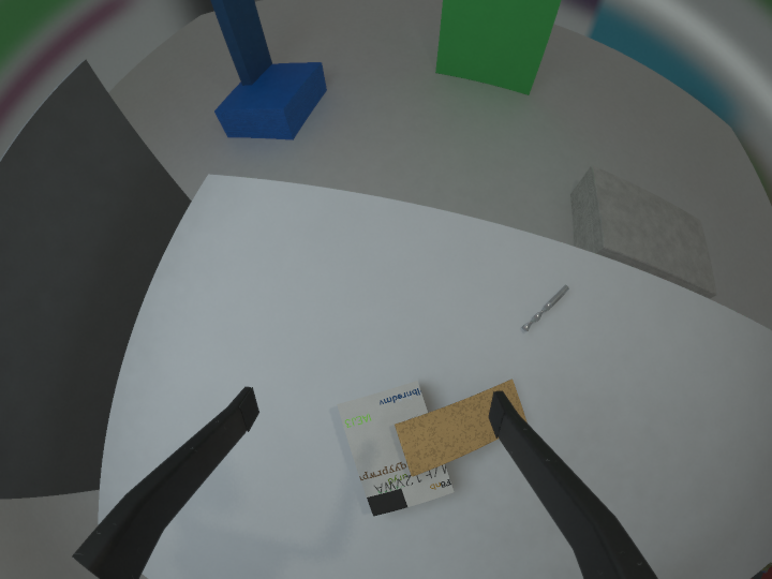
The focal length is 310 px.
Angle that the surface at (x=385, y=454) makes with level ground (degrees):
0 deg
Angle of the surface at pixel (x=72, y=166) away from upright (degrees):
0 deg
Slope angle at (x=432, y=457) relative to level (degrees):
14 deg
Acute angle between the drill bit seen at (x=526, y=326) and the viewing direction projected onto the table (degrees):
56 deg
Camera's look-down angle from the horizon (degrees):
69 deg
